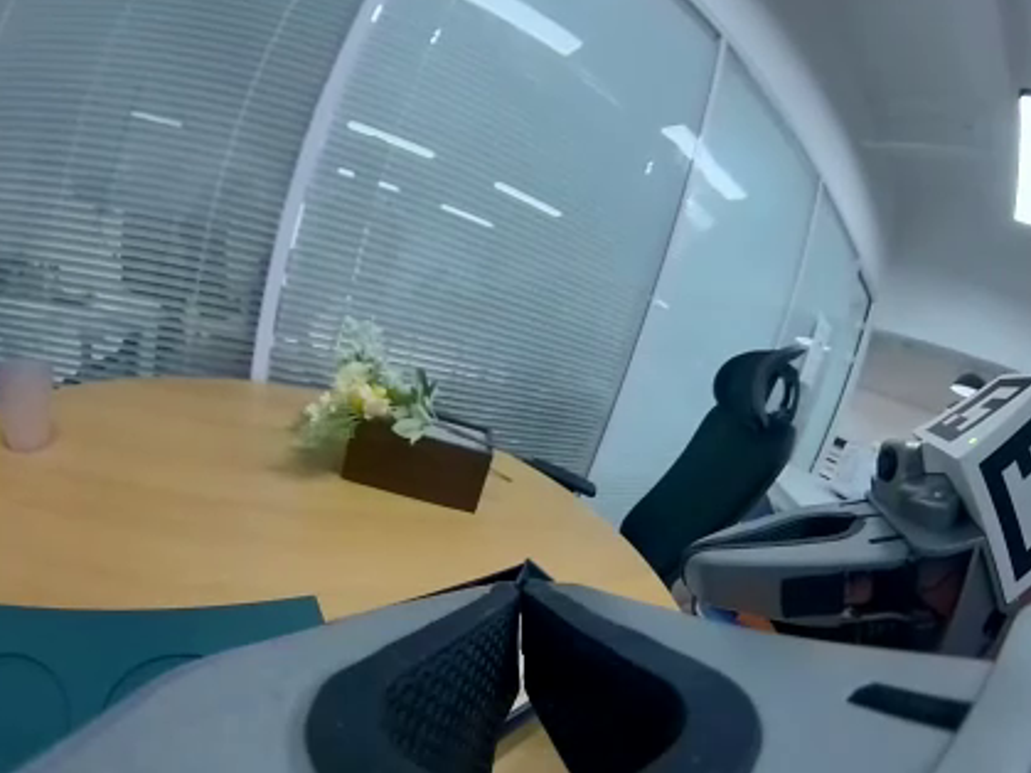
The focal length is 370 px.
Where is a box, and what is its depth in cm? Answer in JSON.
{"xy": [441, 466], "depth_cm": 50.2}
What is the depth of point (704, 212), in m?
1.201
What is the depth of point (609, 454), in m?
1.356
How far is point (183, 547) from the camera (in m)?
0.272
